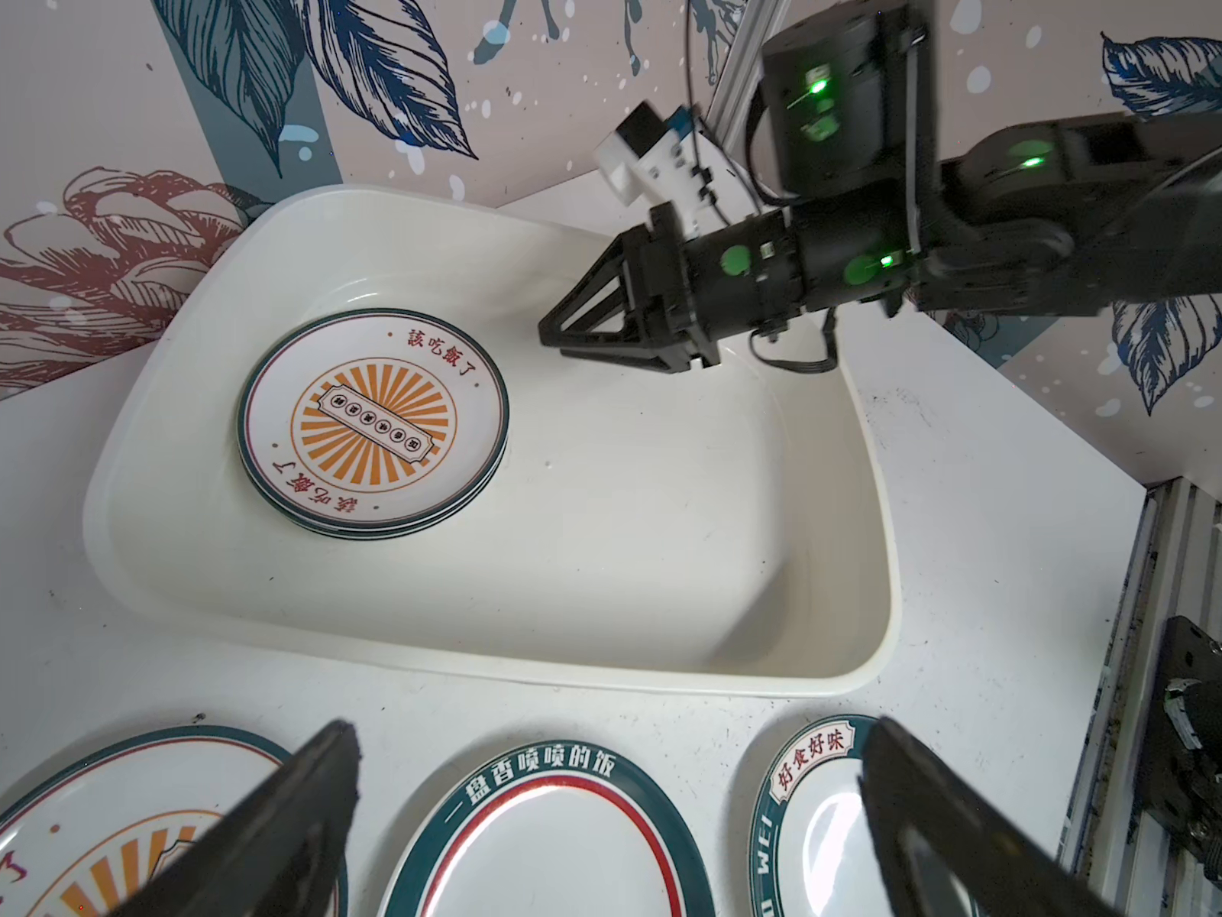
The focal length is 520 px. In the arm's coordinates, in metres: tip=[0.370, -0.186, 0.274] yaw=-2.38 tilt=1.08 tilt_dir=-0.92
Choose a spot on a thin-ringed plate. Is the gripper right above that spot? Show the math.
Thin-ringed plate: at (558, 832)
Spot straight below the gripper: (514, 805)
Offset right in the image ≈ 0.027 m
Offset up in the image ≈ -0.012 m
Image right, in the arm's axes = (cos(yaw), sin(yaw)) = (cos(-2.38), sin(-2.38)) = (-0.724, -0.690)
Image up, in the arm's axes = (-sin(yaw), cos(yaw)) = (0.690, -0.724)
Move = offset right * image right + offset up * image up = 0.027 * (-0.724, -0.690) + (-0.012) * (0.690, -0.724) = (-0.028, -0.010) m
Goal = tip + move = (0.370, -0.186) + (-0.028, -0.010) = (0.342, -0.196) m
Length of the move = sqrt((-0.028)^2 + (-0.010)^2) = 0.030 m
Lined up (within 0.02 m)? 0.030 >= 0.02, so no
